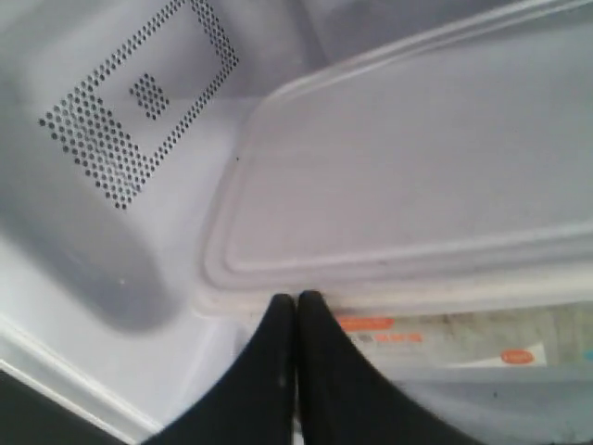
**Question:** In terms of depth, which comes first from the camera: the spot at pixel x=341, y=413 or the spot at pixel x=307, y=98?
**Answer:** the spot at pixel x=341, y=413

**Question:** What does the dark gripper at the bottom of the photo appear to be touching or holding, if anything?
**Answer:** Apparently the pale tray-like item's edge

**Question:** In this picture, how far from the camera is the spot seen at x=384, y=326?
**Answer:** around 5.2 in

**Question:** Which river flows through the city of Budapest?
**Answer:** The Danube

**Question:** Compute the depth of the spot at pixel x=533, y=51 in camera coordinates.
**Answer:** around 6.5 in

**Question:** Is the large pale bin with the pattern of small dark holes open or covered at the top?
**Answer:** Open

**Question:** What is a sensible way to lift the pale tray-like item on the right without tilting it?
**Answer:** Support it evenly from both sides

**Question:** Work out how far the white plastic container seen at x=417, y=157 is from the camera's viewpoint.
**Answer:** around 6.1 in

